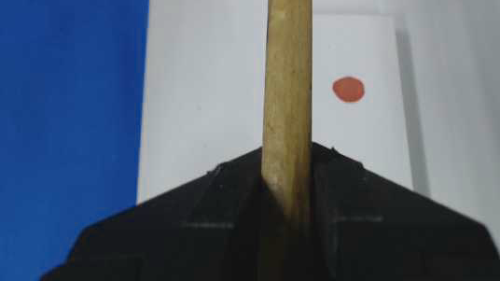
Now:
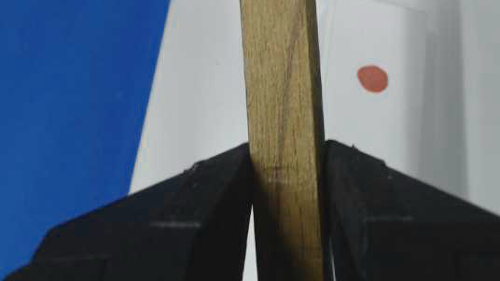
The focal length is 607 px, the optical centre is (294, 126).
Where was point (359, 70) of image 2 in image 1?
[335, 83]
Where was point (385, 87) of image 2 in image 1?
[362, 96]
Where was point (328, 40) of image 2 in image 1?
hidden
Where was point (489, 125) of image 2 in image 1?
[479, 112]
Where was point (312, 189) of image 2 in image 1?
moved
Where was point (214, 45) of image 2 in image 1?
[193, 89]
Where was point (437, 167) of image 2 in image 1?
[431, 164]
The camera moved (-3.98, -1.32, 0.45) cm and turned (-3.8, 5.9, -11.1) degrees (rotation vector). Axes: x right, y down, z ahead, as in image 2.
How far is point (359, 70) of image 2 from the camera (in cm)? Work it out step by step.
Match in image 1: (335, 83)
Lens distortion: small
Without the rotation = (335, 83) rotated by (3.8, -5.9, 11.1) degrees = (284, 45)
Disparity in x = 284 - 359 = -75 px
Pixels from centre = 284 - 294 = -10 px
Depth = (focal length * move right - pixels from centre * move ahead) / disparity = (607 * (-3.98) - (-10) * 0.45) / (-75) = (-2415.86 - (-4.5)) / (-75) = -2411.36 / (-75) = 32.2 cm
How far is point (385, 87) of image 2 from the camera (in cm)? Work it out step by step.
Match in image 1: (362, 96)
Lens distortion: small
Without the rotation = (362, 96) rotated by (3.8, -5.9, 11.1) degrees = (308, 64)
Disparity in x = 308 - 385 = -77 px
Pixels from centre = 308 - 294 = 14 px
Depth = (focal length * move right - pixels from centre * move ahead) / disparity = (607 * (-3.98) - 14 * 0.45) / (-77) = (-2415.86 - 6.3) / (-77) = -2422.16 / (-77) = 31.5 cm
